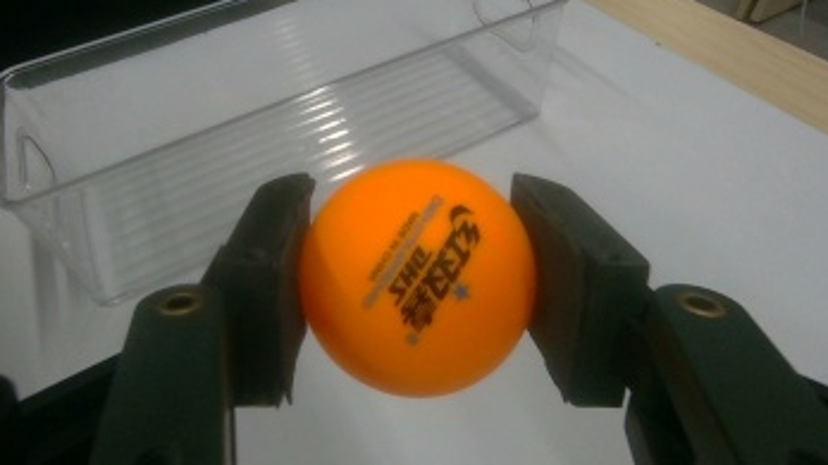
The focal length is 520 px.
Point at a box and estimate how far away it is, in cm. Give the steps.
Position in the image: (385, 70)
Opposite edges: (0, 204), (557, 28)
Apparent span = √((557 − 0)² + (204 − 28)²) = 584 px
Actual span ≈ 24.6 cm
Depth = focal length × actual span ÷ apparent span = 520 × 24.6 ÷ 584 = 21.9 cm
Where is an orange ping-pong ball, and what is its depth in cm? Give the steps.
Position in the image: (416, 268)
Opposite edges: (417, 160), (417, 394)
Apparent span = 394 − 160 = 234 px
Actual span ≈ 3.6 cm
Depth = focal length × actual span ÷ apparent span = 520 × 3.6 ÷ 234 = 8.0 cm
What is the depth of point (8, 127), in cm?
22.1
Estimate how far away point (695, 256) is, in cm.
22.8
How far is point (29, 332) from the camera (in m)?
0.23
